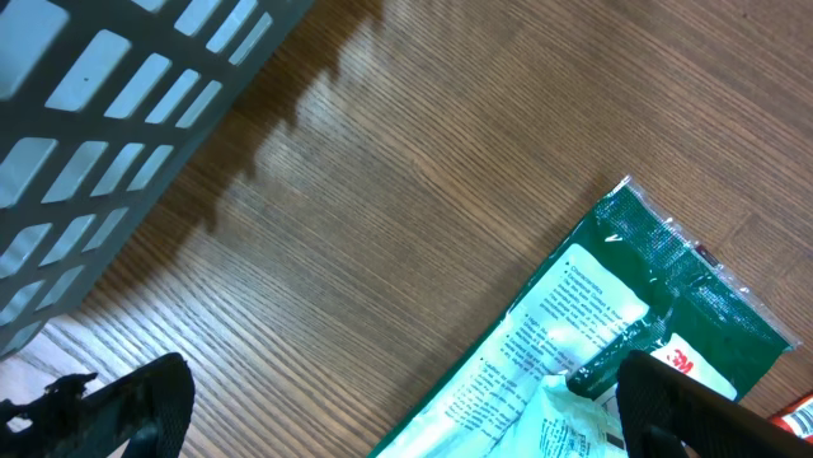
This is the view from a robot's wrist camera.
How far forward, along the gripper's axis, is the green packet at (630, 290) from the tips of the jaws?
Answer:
around 11.4 centimeters
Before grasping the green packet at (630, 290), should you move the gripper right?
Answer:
yes
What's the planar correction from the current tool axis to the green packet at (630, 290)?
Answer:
right 12.0 centimeters and down 5.5 centimeters
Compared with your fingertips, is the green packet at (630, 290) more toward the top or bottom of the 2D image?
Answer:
top
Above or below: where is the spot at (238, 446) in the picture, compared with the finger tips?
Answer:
below
